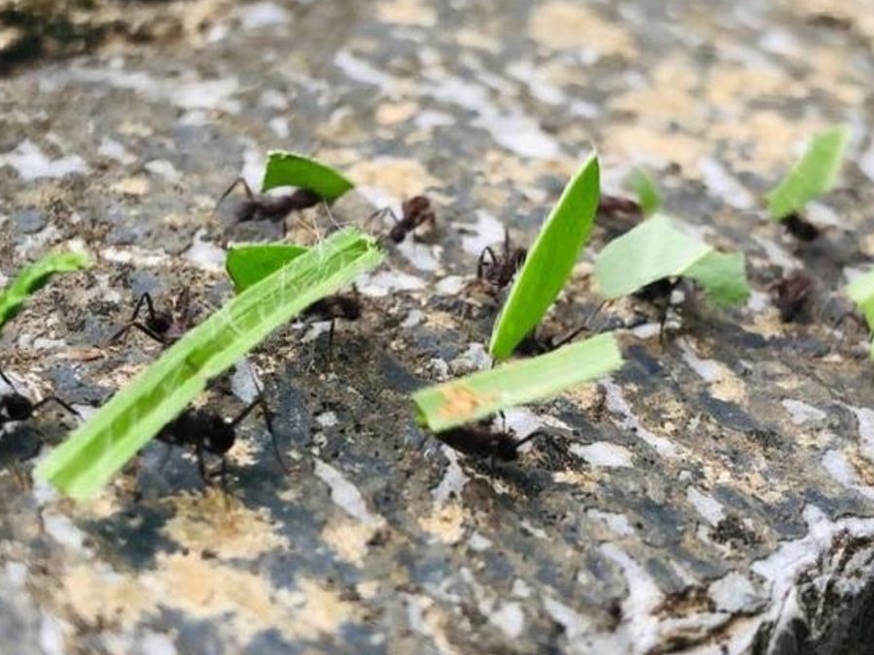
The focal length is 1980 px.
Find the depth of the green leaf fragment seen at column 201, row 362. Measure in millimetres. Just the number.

106

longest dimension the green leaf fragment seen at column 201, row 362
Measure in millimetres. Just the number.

21

